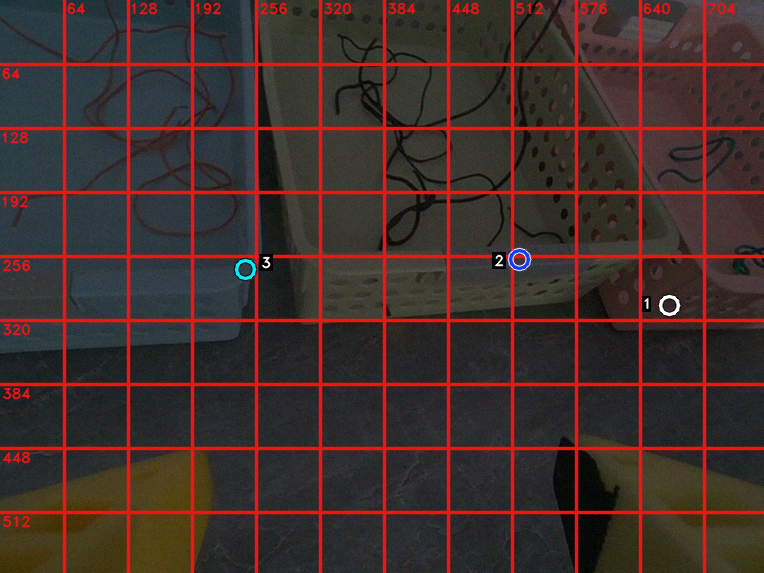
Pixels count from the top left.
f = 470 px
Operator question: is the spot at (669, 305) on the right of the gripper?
Yes
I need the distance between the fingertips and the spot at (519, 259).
145 mm
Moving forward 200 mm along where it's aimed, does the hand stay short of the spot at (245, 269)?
No
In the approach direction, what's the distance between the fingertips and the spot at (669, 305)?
179 mm
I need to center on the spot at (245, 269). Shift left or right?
Left
